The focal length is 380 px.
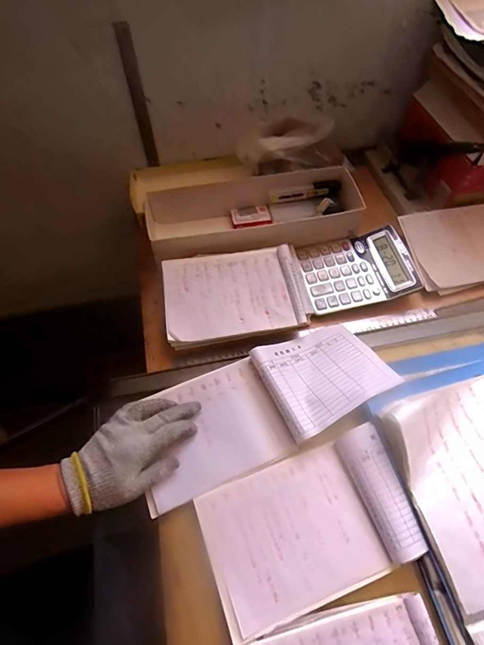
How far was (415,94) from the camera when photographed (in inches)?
27.05

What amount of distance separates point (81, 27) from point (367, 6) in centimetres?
45.7

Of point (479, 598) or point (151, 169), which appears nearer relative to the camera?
point (479, 598)

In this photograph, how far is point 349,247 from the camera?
2.045ft

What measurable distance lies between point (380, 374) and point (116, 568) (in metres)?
0.717

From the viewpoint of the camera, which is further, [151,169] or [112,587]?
[112,587]

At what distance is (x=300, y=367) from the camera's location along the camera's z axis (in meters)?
0.512

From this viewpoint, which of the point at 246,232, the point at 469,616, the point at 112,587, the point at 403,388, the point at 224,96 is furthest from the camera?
the point at 112,587

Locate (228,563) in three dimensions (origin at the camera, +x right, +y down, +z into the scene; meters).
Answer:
(-0.014, 0.254, 0.398)

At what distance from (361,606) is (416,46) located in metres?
0.810

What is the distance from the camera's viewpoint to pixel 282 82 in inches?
27.45

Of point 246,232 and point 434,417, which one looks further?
point 246,232

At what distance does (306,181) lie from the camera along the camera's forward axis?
2.183 feet

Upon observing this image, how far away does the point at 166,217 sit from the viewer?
0.657 meters

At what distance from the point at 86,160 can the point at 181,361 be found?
43.7 centimetres

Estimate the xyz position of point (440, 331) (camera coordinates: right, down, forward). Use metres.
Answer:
(0.295, 0.014, 0.561)

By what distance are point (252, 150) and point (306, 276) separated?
246mm

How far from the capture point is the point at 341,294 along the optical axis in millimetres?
579

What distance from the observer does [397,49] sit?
0.630 meters

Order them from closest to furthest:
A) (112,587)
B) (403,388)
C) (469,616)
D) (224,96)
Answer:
1. (469,616)
2. (403,388)
3. (224,96)
4. (112,587)

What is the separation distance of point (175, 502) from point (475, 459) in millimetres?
347

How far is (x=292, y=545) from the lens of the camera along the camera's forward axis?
0.402 metres

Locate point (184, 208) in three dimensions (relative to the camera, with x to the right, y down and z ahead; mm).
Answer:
(-101, -198, 658)
